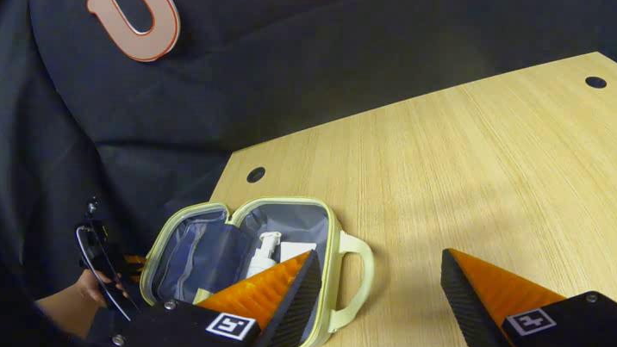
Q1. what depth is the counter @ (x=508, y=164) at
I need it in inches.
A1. 13.7 inches, roughly.

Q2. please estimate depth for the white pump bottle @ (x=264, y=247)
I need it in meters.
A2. Approximately 0.438 meters.

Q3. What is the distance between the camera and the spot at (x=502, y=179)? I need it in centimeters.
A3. Somewhere near 34.0 centimeters.

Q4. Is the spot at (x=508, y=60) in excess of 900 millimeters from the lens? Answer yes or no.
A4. No

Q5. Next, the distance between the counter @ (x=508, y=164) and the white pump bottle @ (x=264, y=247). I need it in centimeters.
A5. Around 42.1 centimeters.

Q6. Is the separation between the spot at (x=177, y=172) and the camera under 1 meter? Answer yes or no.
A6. Yes

